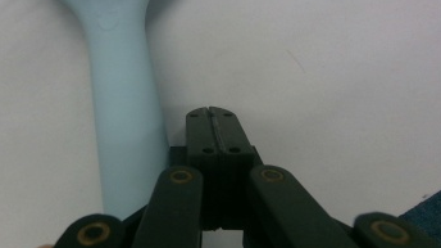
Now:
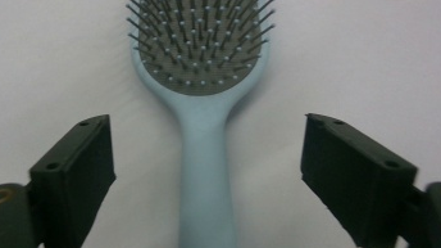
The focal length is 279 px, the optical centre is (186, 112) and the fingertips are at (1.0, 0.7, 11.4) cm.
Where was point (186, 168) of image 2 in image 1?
[96, 82]
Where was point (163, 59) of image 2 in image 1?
out of view
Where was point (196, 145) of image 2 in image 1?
[104, 48]
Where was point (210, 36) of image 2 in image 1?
out of view
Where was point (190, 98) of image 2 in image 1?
out of view
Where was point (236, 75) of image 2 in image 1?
out of view
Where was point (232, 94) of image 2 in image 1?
out of view
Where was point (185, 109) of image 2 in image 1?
[80, 1]
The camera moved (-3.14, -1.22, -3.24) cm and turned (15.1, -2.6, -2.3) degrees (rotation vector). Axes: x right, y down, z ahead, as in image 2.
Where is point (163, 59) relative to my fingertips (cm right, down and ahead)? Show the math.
In image 1: out of view, so can't triangulate
Depth ≈ 13.3 cm
Right of the camera = (x - centre x) * depth / focal length = (163 - 186) * 13.3 / 279 = -1.1 cm
Down from the camera = (y - centre y) * depth / focal length = (59 - 112) * 13.3 / 279 = -2.5 cm
Offset = (right, down, depth) - fingertips = (-1.1, -2.5, 13.3) - (1.0, 0.7, 11.4) = (-2.1, -3.2, 1.9) cm
Between the fingers? no
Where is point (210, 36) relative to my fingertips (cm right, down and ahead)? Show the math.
In image 1: out of view, so can't triangulate
Depth ≈ 12.1 cm
Right of the camera = (x - centre x) * depth / focal length = (210 - 186) * 12.1 / 279 = 1.0 cm
Down from the camera = (y - centre y) * depth / focal length = (36 - 112) * 12.1 / 279 = -3.3 cm
Offset = (right, down, depth) - fingertips = (1.0, -3.3, 12.1) - (1.0, 0.7, 11.4) = (0.0, -4.0, 0.7) cm
Between the fingers? no
